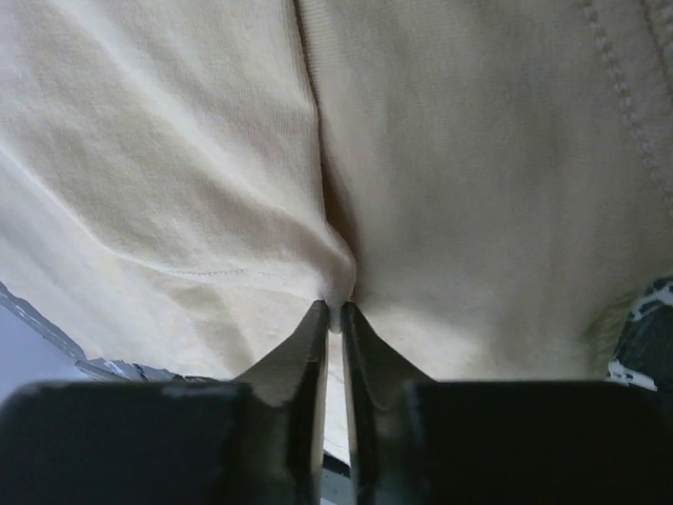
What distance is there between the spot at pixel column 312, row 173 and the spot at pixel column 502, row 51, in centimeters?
5.5

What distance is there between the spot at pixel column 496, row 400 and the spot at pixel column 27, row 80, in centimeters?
15.9

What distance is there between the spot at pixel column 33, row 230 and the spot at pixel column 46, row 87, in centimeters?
22.4

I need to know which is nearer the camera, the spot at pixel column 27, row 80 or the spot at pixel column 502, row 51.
spot at pixel column 502, row 51

